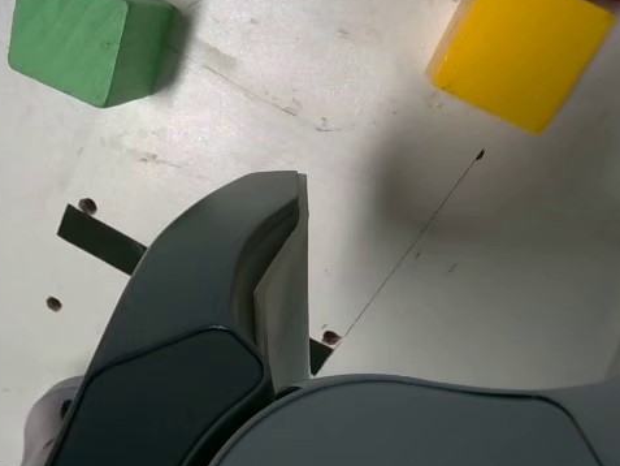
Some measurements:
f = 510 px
**In three-dimensional space, how far apart are the yellow cube at pixel (520,44) and pixel (239,81)? Roughly is fine. Don't use digits.**
eleven centimetres

**what depth is the green cube at pixel (89,31) at
Roughly is fine. Don't use digits.**
seventeen centimetres

**how far between pixel (473,350) and the green cube at pixel (89,31)
Roughly is fine. Don't use digits.**
twenty-one centimetres

